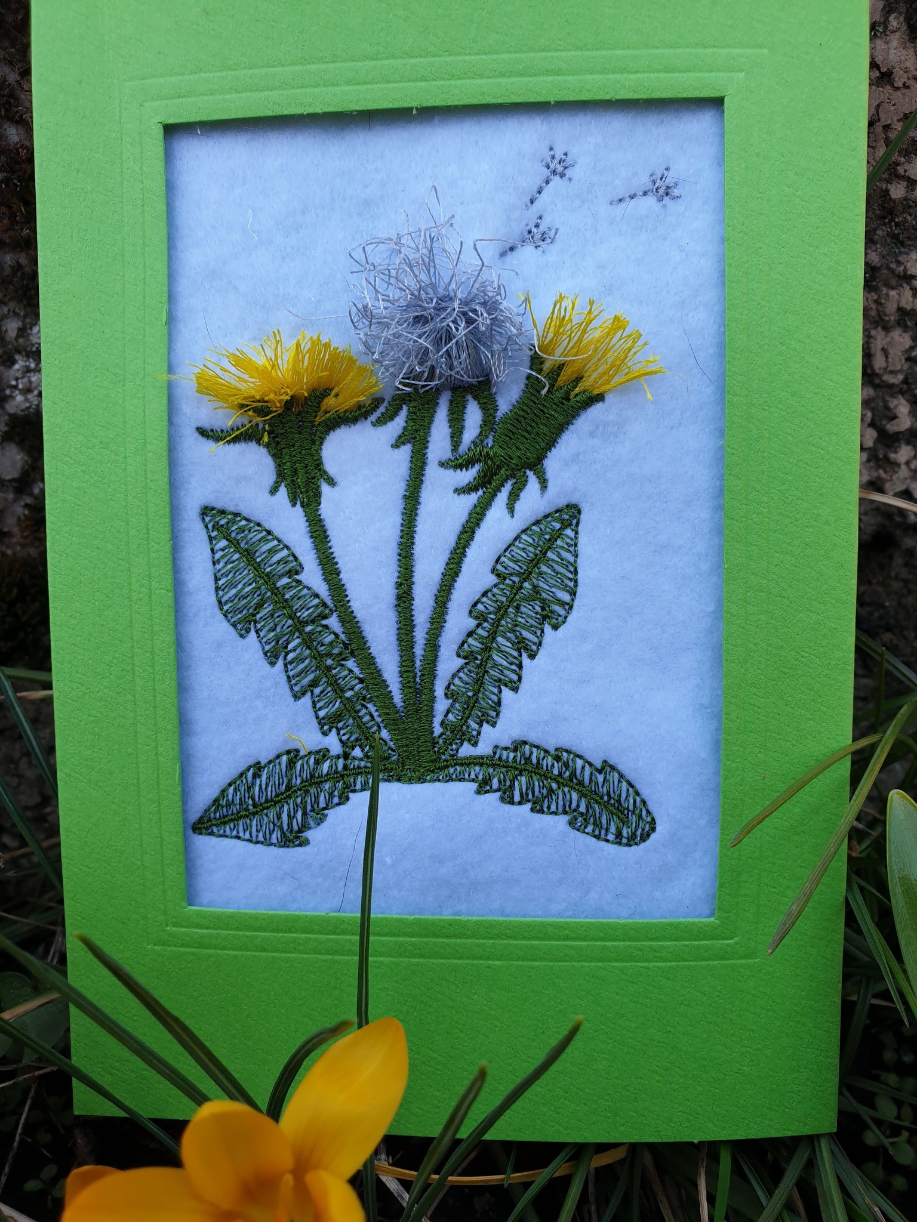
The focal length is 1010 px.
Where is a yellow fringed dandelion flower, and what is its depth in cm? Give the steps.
Location: (285, 377)
Opposite edges: (194, 377), (375, 377)
Apparent size = 375 - 194 = 181 px
Real size ≈ 2.7 cm
Distance from the camera = focal length × real size / apparent size = 1010 × 2.7 / 181 = 15.1 cm
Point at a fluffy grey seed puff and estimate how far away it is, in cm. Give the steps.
Location: (431, 311)
Opposite edges: (359, 247), (504, 375)
Apparent size = √((504 - 359)² + (375 - 247)²) = 193 px
Real size ≈ 2.8 cm
Distance from the camera = focal length × real size / apparent size = 1010 × 2.8 / 193 = 14.7 cm
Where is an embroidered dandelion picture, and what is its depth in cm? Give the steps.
Location: (448, 512)
Opposite edges: (436, 115), (460, 909)
Apparent size = √((460 - 436)² + (909 - 115)²) = 794 px
Real size ≈ 11.9 cm
Distance from the camera = focal length × real size / apparent size = 1010 × 11.9 / 794 = 15.1 cm
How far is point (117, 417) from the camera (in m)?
0.15
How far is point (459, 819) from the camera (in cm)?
15.2
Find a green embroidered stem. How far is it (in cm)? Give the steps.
Location: (408, 552)
Opposite edges: (417, 391), (417, 746)
Apparent size = 746 - 391 = 355 px
Real size ≈ 5.3 cm
Distance from the camera = focal length × real size / apparent size = 1010 × 5.3 / 355 = 15.1 cm
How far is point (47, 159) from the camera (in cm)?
15.0
